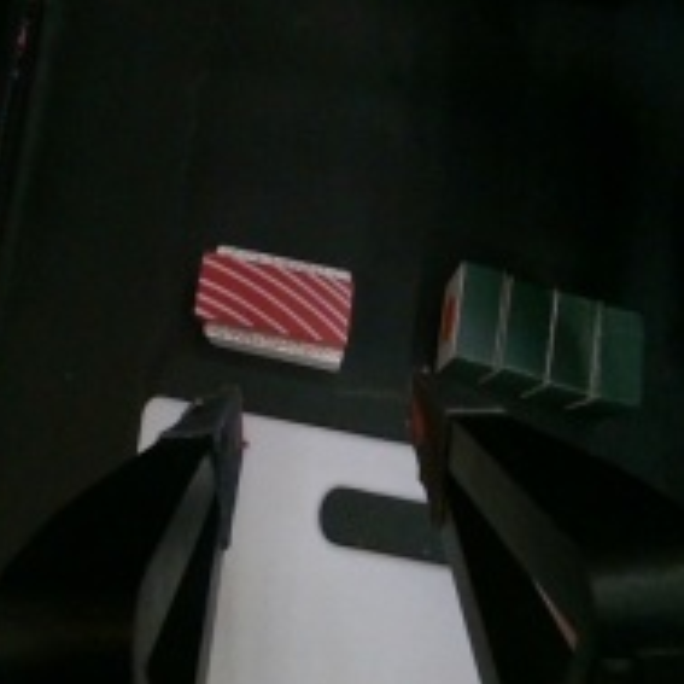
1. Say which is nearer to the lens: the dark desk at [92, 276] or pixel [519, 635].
The closer one is pixel [519, 635].
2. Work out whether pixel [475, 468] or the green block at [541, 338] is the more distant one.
That would be the green block at [541, 338].
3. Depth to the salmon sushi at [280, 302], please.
281 millimetres, roughly.
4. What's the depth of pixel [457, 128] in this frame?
Roughly 338 millimetres from the viewpoint.
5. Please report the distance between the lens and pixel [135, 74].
The depth is 327 millimetres.
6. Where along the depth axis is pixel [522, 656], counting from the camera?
107 millimetres or so.
